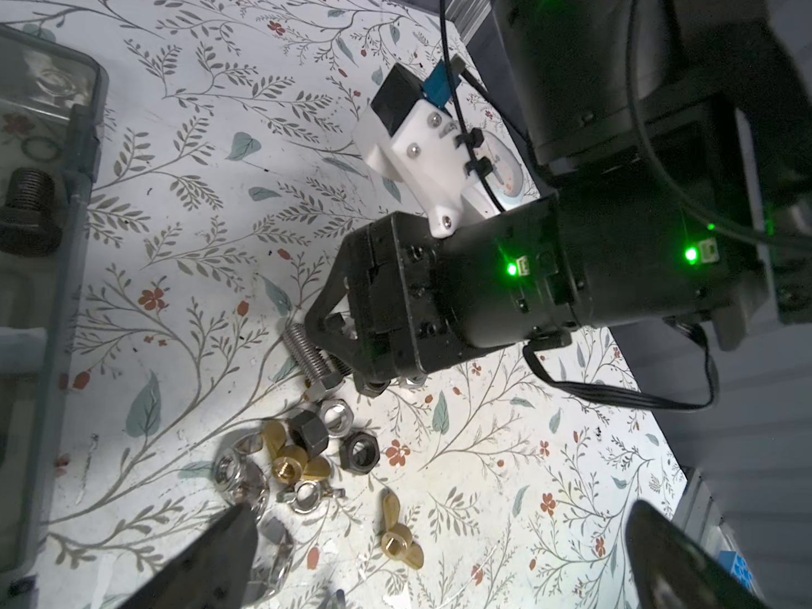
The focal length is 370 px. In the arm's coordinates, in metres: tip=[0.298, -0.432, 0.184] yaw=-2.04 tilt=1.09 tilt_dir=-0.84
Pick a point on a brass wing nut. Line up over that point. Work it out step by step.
Brass wing nut: pixel (401, 548)
Where the gripper would land: (272, 531)
Gap right in the picture ≈ 0.082 m
Gap up in the picture ≈ -0.010 m
Picture right, in the arm's axes = (cos(yaw), sin(yaw)) = (cos(-2.04), sin(-2.04)) = (-0.452, -0.892)
Picture up, in the arm's axes = (-sin(yaw), cos(yaw)) = (0.892, -0.452)
Move = gap right · picture right + gap up · picture up = 0.082 · (-0.452, -0.892) + (-0.010) · (0.892, -0.452) = (-0.046, -0.069) m
Goal = tip + move = (0.298, -0.432) + (-0.046, -0.069) = (0.252, -0.501) m
Length of the move = √((-0.046)² + (-0.069)²) = 0.083 m
Lined up before moving (within 0.02 m)? 0.083 ≥ 0.02, so no
